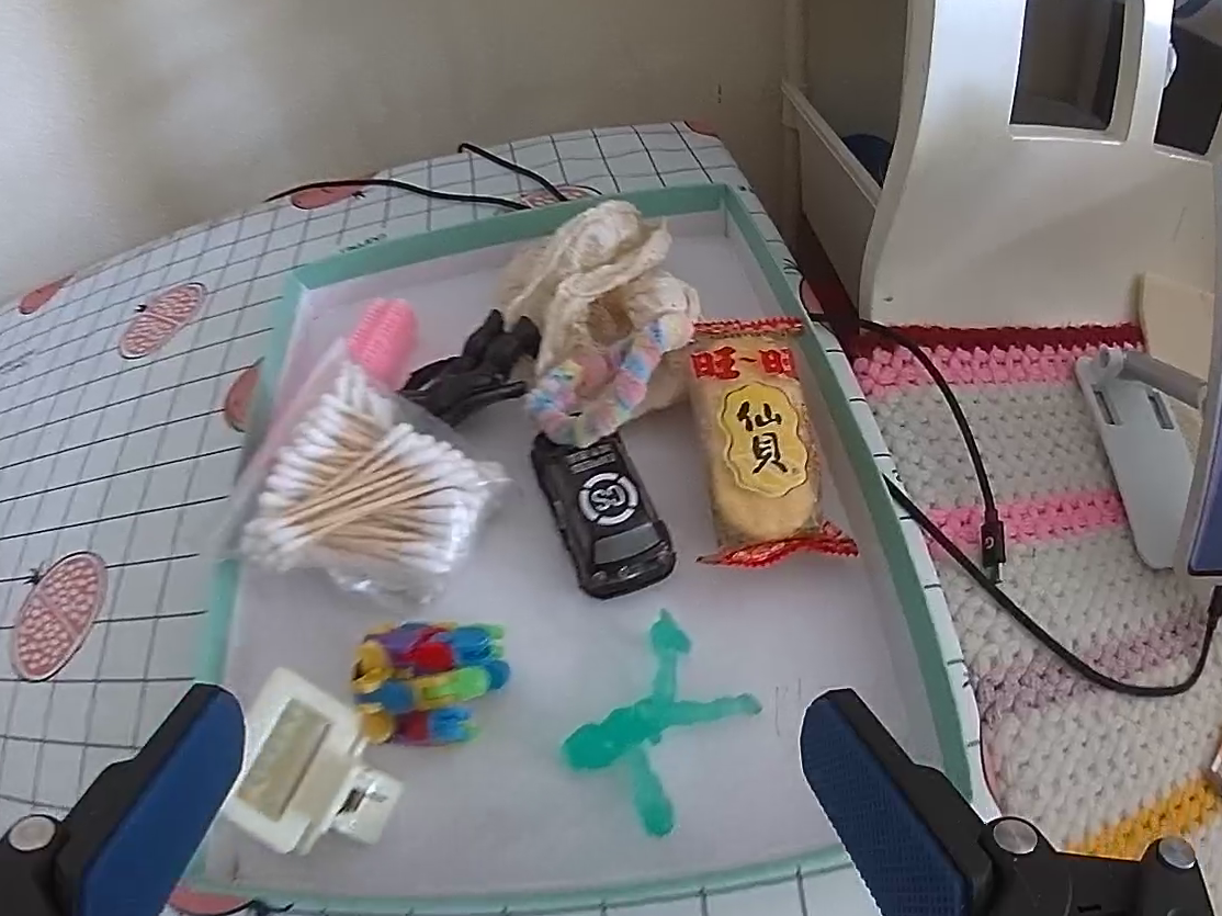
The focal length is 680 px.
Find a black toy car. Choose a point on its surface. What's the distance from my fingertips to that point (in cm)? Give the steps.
Where the fingertips would meet: pixel (522, 675), depth ≈ 12.9 cm
Black toy car: pixel (611, 529), depth ≈ 19.5 cm
Forward = object depth − fingertip depth = 19.5 − 12.9 = 6.6 cm
Right of the fingertips ≈ 2.6 cm
Down from the fingertips ≈ -2.5 cm
Total distance = √(forward² + right² + down²) = √(6.6² + 2.6² + (-2.5)²) = 7.5 cm
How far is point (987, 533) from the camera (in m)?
0.195
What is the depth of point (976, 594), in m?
0.186
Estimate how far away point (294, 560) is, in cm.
19.8
